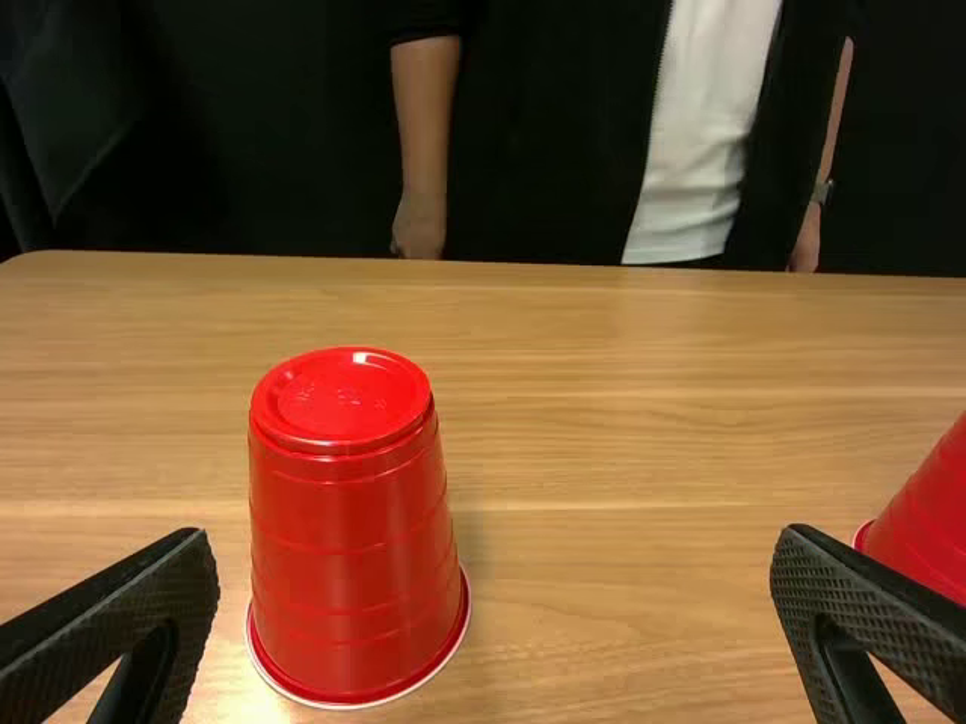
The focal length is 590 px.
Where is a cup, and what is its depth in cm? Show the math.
Location: (359, 589)
Edge pixels: (251, 527), (452, 527)
Span in the image = 452 − 251 = 201 px
Actual span ≈ 7.2 cm
Depth = focal length × actual span ÷ span in the image = 590 × 7.2 ÷ 201 = 21.1 cm
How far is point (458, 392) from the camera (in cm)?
41.0
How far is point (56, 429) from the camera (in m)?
0.348
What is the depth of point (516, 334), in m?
0.489
